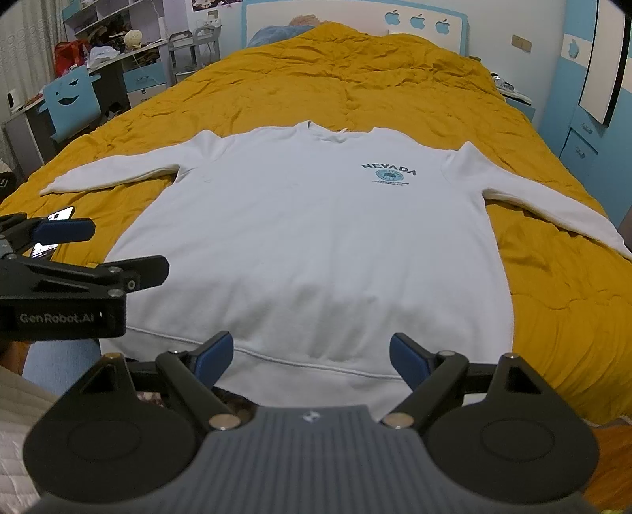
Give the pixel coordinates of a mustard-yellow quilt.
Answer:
(356, 71)

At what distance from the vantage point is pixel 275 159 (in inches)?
20.53

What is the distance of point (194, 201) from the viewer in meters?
0.414

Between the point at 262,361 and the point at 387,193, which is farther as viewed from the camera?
the point at 387,193

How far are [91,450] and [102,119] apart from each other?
2790 millimetres

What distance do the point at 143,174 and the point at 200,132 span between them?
181 millimetres

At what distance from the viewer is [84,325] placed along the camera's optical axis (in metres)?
0.092

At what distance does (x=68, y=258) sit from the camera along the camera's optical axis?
36.3cm

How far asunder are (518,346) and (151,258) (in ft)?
1.088

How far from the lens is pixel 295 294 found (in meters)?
0.281

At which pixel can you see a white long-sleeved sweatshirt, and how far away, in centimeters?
(312, 237), 34.3 centimeters

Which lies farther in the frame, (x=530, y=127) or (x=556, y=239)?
(x=530, y=127)

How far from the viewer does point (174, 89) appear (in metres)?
0.933

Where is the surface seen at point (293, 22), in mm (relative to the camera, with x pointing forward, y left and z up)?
(1480, 121, 1644)

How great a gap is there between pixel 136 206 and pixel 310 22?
1.871 metres

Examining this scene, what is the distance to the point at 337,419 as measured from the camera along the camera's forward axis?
0.186ft

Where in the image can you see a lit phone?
(59, 216)

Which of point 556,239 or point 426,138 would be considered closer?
point 556,239

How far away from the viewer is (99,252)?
35.6cm

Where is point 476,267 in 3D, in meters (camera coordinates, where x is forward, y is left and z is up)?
(0.305, -0.191, -0.001)
